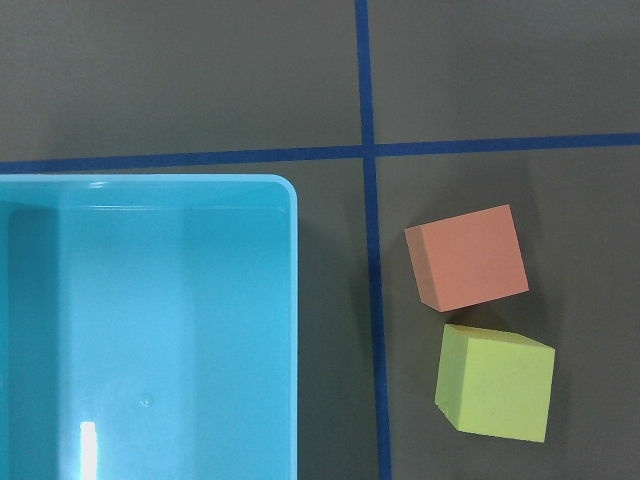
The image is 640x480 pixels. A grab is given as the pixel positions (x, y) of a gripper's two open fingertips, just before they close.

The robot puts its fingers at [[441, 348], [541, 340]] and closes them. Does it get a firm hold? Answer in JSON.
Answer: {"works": true}

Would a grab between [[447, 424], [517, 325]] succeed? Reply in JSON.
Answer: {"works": true}

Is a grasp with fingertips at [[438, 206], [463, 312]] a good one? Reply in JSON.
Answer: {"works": true}

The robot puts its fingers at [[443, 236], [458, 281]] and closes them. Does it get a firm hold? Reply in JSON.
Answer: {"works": false, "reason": "too_narrow"}

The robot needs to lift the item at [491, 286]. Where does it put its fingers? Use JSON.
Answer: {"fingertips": [[442, 207], [462, 310]]}

